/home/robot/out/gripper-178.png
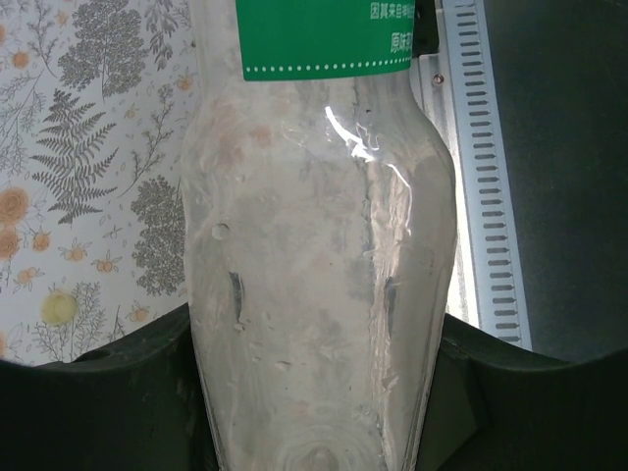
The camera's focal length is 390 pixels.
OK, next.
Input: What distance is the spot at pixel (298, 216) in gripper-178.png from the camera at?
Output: Maybe 6 cm.
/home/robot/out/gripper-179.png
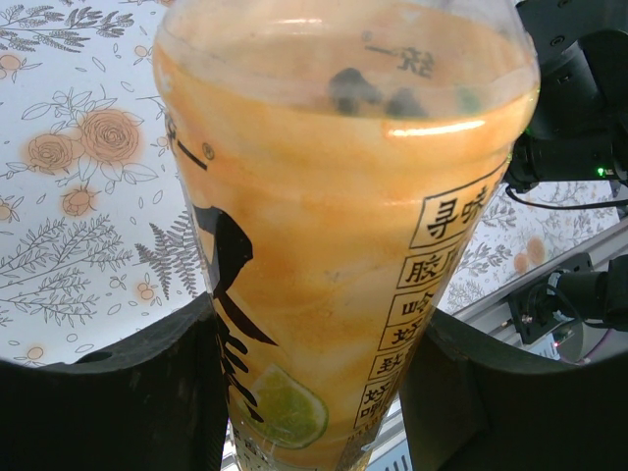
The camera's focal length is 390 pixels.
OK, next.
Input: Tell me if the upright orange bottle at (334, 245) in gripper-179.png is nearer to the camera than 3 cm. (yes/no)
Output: no
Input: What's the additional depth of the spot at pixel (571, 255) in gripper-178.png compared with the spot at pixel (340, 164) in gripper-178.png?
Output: Roughly 27 cm.
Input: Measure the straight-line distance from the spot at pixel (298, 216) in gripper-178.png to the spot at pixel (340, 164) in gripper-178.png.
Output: ~1 cm
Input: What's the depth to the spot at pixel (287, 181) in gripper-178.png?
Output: Its depth is about 6 cm.
